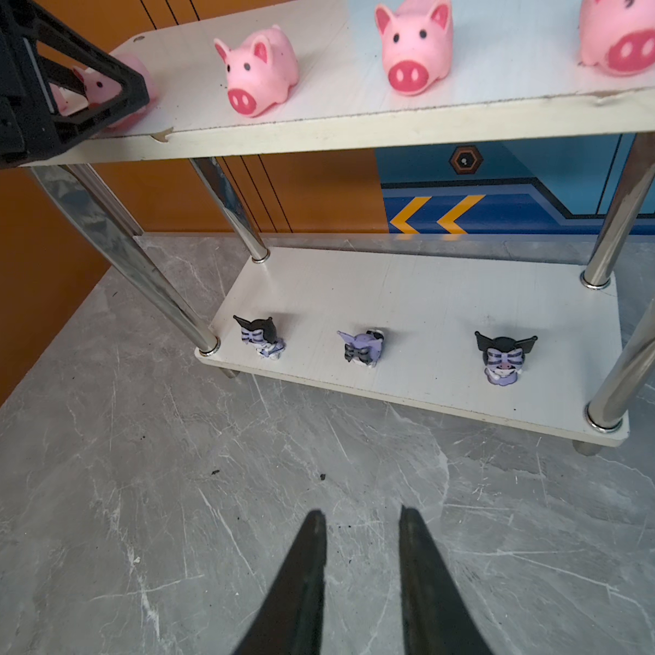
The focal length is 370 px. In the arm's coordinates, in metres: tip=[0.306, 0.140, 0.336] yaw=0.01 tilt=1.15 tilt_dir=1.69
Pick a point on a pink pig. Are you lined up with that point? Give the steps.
Pink pig: pixel (418, 28)
Spot straight below the gripper: (438, 599)
Offset right in the image ≈ 0.039 m (as if seen from straight overhead; perspective puts the point's pixel left of the landing spot)
Offset up in the image ≈ 0.161 m
Image right, in the arm's axes = (cos(yaw), sin(yaw)) = (cos(0.01), sin(0.01)) = (1.000, 0.010)
Image up, in the arm's axes = (-sin(yaw), cos(yaw)) = (-0.010, 1.000)
Move = offset right × image right + offset up × image up = 0.039 × (1.000, 0.010) + 0.161 × (-0.010, 1.000) = (0.037, 0.161) m
Target = tip + move = (0.306, 0.140) + (0.037, 0.161) = (0.343, 0.301) m
Length of the move = √(0.037² + 0.161²) = 0.165 m
Lined up (within 0.02 m)? 0.165 ≥ 0.02, so no
